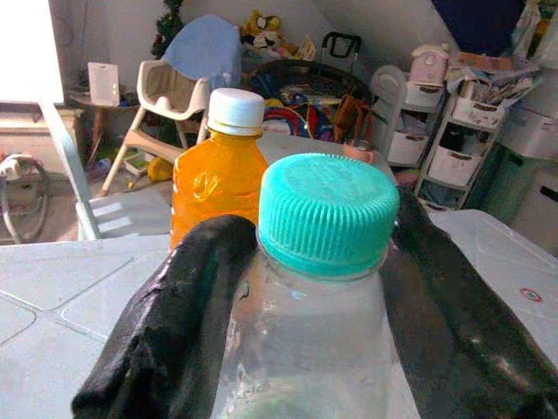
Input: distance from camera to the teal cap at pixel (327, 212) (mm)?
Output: Somewhere near 67 mm.
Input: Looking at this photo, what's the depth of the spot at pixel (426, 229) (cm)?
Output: About 7.6 cm.
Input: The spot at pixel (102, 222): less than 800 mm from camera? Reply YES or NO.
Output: NO
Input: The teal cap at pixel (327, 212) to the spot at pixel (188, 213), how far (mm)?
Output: About 134 mm, straight-line.
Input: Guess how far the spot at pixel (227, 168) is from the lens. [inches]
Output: 7.0 in or so.
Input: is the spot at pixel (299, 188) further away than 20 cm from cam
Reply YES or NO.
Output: NO
